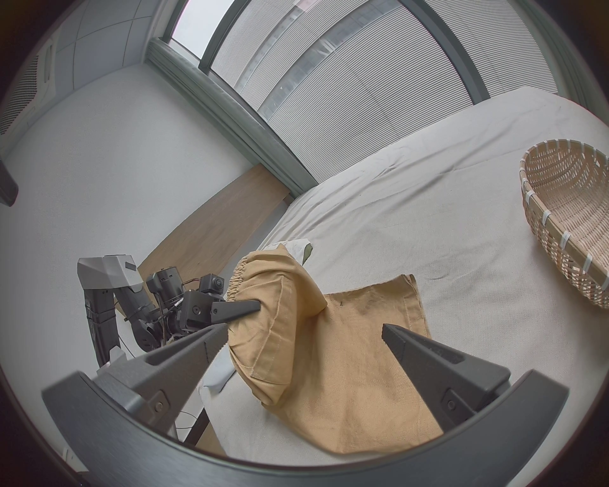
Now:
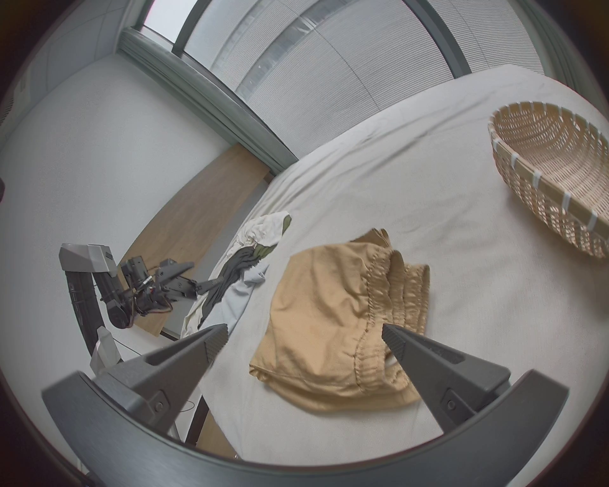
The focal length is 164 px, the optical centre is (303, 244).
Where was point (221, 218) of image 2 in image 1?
[240, 237]
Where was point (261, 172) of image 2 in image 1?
[281, 193]
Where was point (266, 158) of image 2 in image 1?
[287, 180]
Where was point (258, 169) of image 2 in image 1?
[279, 191]
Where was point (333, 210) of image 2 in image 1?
[358, 245]
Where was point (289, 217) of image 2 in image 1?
[310, 246]
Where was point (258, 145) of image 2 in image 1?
[279, 167]
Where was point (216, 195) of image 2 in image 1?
[236, 214]
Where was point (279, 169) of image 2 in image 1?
[299, 191]
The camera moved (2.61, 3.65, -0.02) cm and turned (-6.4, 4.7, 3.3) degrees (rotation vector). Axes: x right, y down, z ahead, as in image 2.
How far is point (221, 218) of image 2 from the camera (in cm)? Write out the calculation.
Match in image 1: (240, 237)
Lens distortion: small
Without the rotation = (240, 237) rotated by (6.4, -4.7, -3.3) degrees = (222, 222)
Parallax in y = 222 - 218 = 4 px, too small to triangulate
Depth by eye: about 104.2 cm
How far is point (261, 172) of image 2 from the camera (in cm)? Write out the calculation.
Match in image 1: (281, 193)
Lens distortion: small
Without the rotation = (281, 193) rotated by (6.4, -4.7, -3.3) degrees = (262, 173)
Parallax in x = 262 - 261 = 1 px, too small to triangulate
Depth by eye: about 132.8 cm
